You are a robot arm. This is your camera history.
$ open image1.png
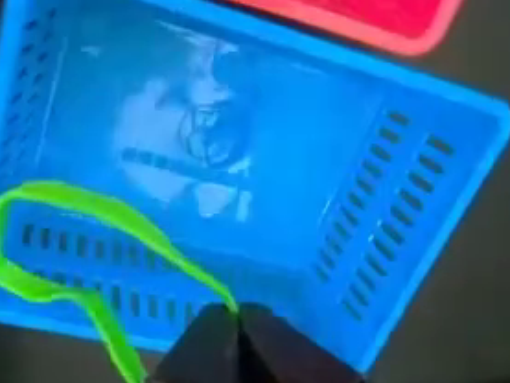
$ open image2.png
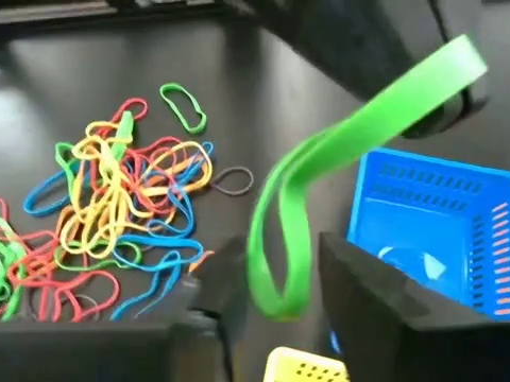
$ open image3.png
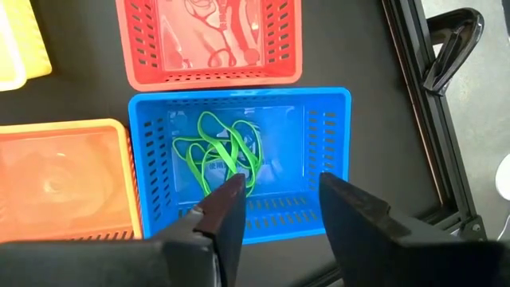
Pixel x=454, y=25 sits 242 mm from the camera.
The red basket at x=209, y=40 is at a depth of 217 mm.
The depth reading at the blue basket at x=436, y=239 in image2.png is 287 mm.
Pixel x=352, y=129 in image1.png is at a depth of 250 mm.
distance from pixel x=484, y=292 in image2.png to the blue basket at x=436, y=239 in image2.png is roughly 53 mm
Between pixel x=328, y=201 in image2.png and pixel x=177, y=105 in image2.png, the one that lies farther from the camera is pixel x=177, y=105 in image2.png.
